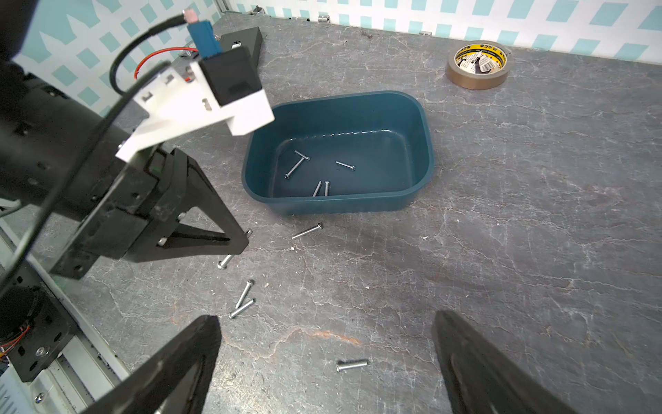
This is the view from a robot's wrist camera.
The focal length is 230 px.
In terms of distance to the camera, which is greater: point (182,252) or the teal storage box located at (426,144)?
the teal storage box located at (426,144)
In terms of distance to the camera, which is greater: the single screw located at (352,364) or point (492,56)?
point (492,56)
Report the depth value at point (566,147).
32.5 cm
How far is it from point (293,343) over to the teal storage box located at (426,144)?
27.4 cm
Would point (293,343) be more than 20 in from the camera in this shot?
no
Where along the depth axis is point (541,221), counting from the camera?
28.6 cm
